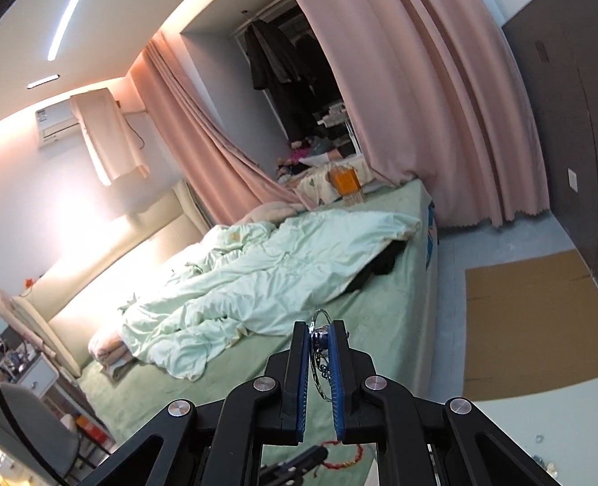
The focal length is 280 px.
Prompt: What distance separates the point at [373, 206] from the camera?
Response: 140.9 cm

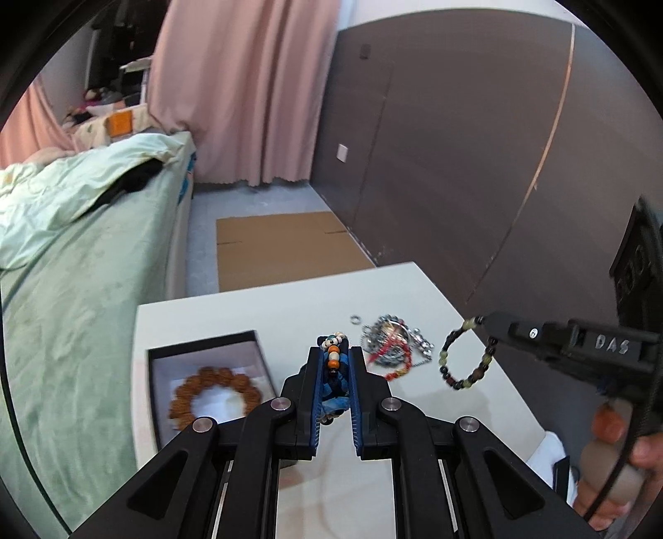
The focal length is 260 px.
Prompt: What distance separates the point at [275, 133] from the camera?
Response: 133.6 cm

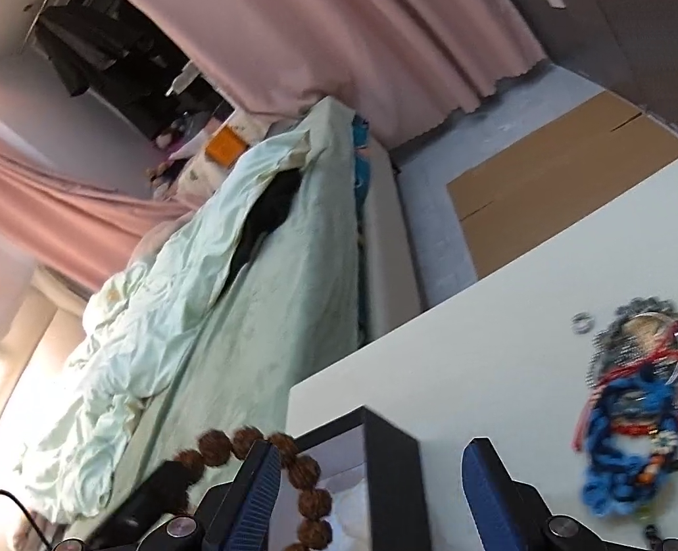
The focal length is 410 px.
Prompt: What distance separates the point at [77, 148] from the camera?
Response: 195.1 cm

